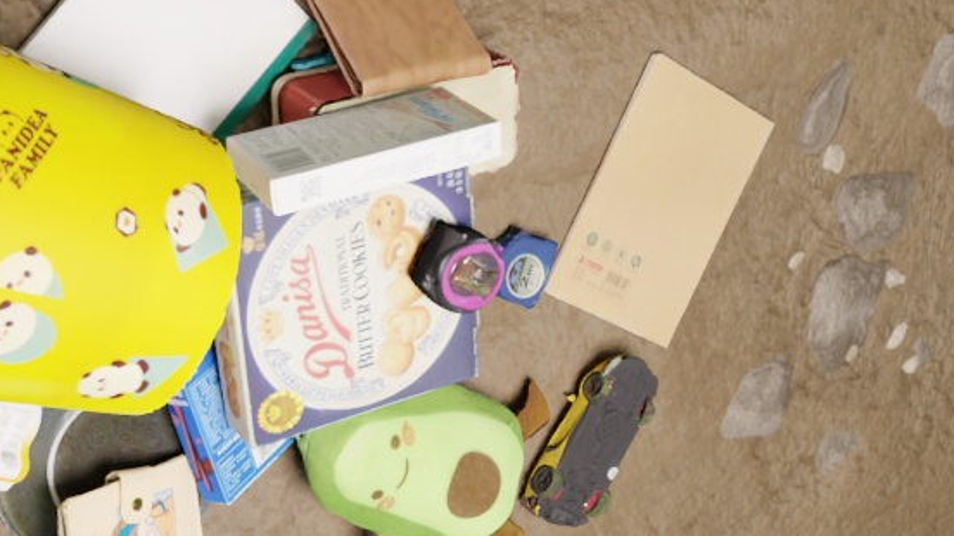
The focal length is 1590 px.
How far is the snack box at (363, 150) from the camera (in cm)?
100.6
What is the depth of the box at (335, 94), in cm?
110.0
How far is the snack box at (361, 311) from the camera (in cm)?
106.4
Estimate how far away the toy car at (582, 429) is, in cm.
129.2
